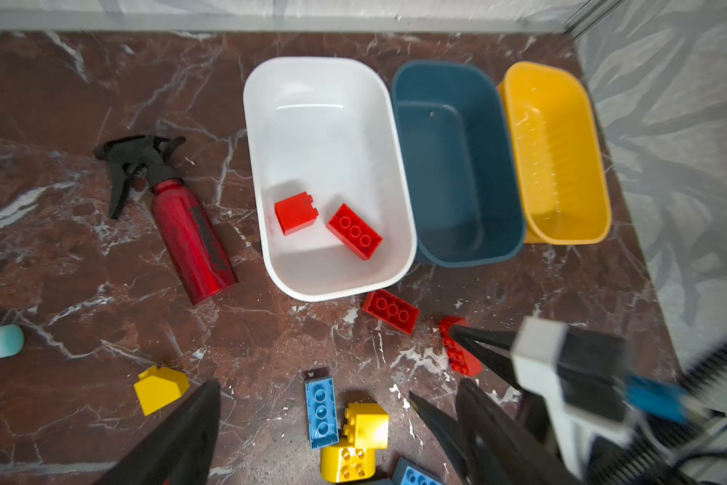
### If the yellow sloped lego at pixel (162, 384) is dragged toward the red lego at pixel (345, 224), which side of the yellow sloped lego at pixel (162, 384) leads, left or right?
Right.

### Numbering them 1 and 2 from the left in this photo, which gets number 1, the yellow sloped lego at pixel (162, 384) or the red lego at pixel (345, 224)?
The yellow sloped lego.

